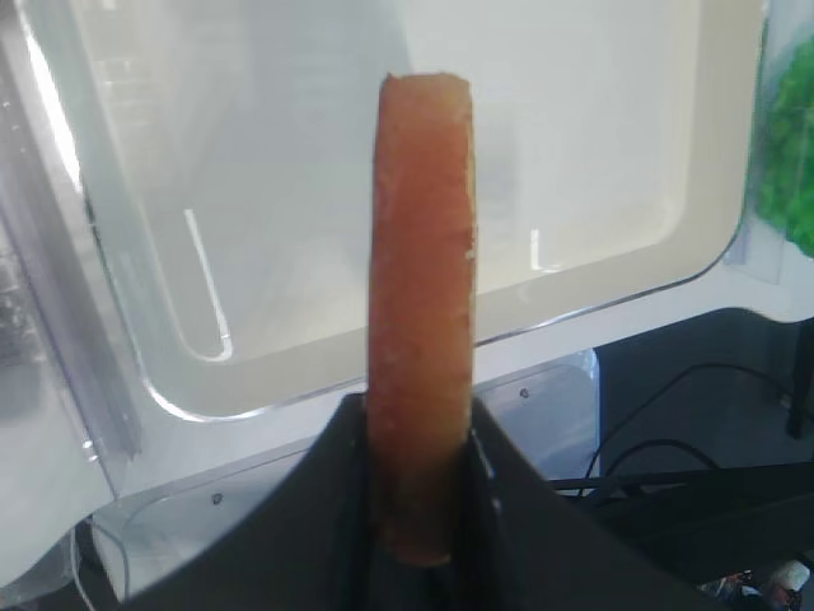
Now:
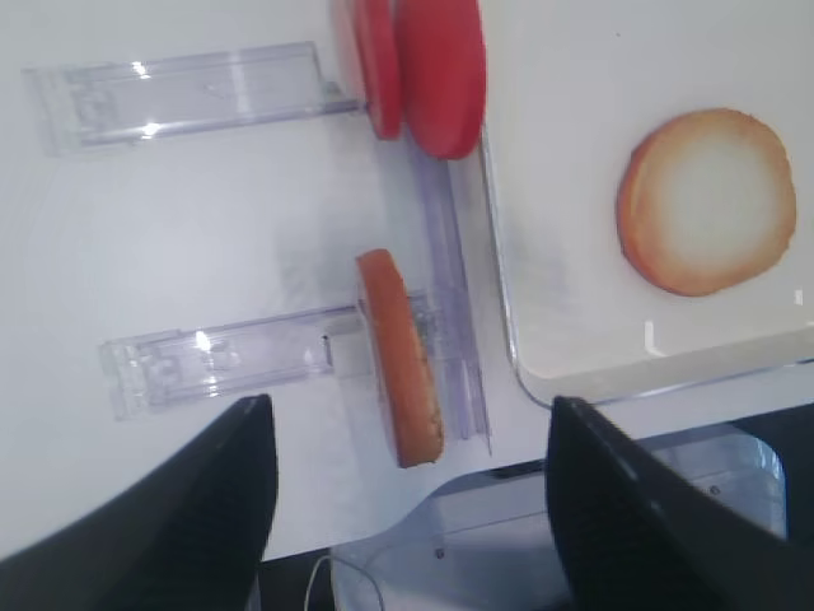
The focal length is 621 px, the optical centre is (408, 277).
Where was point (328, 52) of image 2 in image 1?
out of view
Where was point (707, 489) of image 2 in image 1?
[517, 393]
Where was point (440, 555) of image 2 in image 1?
[218, 500]
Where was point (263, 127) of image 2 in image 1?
out of view
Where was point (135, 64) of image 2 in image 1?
out of view
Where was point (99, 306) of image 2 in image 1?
out of view
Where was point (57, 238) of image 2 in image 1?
out of view
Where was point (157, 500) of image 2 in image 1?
on the gripper
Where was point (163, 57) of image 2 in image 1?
out of view
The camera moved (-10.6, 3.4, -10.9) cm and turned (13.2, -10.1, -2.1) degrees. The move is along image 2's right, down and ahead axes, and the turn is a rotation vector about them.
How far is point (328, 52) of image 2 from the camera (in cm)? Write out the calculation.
In image 1: out of view, so can't triangulate
Depth by eye ≈ 30.5 cm
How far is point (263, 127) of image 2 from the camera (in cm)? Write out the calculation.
In image 1: out of view, so can't triangulate
Depth by eye ≈ 30.7 cm
